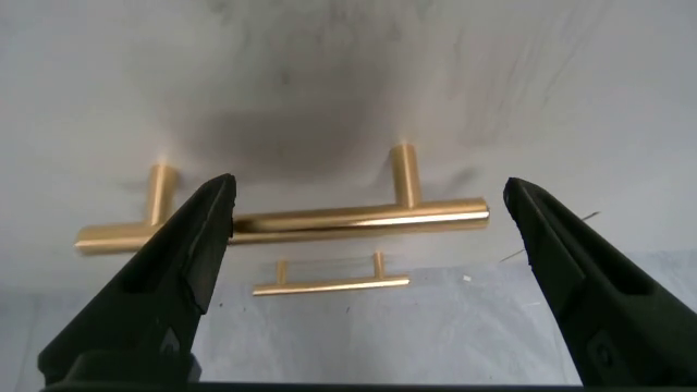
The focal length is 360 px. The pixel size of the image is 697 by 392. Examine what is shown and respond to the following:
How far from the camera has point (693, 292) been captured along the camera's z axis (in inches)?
19.87

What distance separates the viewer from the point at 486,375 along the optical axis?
478 millimetres

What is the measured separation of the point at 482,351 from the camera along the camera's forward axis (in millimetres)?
489

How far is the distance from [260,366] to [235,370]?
0.04 m

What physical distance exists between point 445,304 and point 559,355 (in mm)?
162

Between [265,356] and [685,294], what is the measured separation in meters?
0.61

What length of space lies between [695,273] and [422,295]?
39.6cm

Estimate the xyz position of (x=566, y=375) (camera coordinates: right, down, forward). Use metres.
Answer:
(0.296, 0.242, 0.474)

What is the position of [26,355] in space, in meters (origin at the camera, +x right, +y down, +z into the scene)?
(-0.474, 0.238, 0.528)

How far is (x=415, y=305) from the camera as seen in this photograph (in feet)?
1.69

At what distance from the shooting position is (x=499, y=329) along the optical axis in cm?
49.8

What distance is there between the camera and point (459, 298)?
515 millimetres

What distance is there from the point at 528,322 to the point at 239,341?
0.41m

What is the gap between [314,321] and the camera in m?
0.52

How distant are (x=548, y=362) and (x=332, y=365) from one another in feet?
0.96

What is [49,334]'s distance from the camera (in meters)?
0.53

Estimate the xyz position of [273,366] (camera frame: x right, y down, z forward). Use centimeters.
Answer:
(-10.2, 24.1, 49.9)

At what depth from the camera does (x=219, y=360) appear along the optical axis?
19.91 inches
